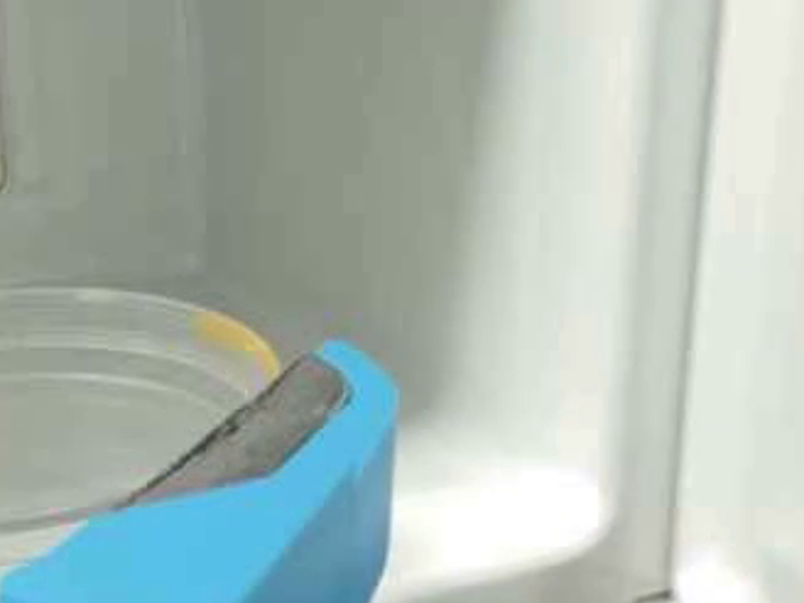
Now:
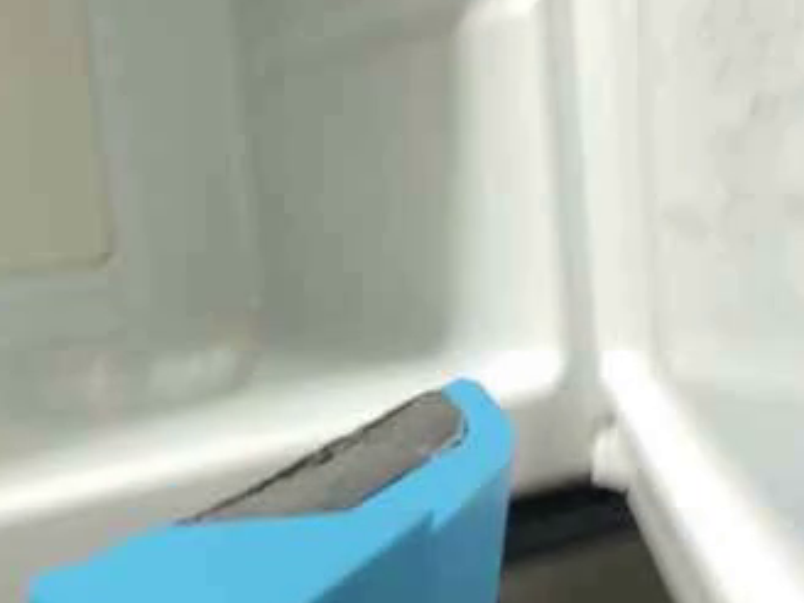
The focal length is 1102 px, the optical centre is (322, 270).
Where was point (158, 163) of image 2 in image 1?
[84, 61]
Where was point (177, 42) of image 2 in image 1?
out of view
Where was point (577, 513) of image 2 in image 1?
out of view
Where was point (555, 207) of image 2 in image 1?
[632, 273]
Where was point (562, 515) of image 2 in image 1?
out of view
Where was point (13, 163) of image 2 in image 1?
out of view
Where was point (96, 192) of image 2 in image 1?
out of view
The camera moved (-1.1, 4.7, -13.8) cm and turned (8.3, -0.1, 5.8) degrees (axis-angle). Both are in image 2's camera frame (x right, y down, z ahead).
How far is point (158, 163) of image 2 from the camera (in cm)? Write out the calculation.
Match in image 1: (84, 61)
Lens distortion: small
Corrected for the turn = (84, 61) rotated by (-8.3, 0.1, -5.8) degrees = (78, 247)
Shift in y = 247 - 163 = 84 px
Pixels from centre = 247 - 270 = -23 px
Depth = (focal length * move down - pixels from centre * move ahead) / shift = (1102 * 4.7 - (-23) * (-13.8)) / 84 = (5179.4 - 317.4) / 84 = 4862 / 84 = 57.9 cm
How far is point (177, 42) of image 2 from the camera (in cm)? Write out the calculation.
Match in image 1: out of view, so can't triangulate
Estimated depth ~ 57.3 cm
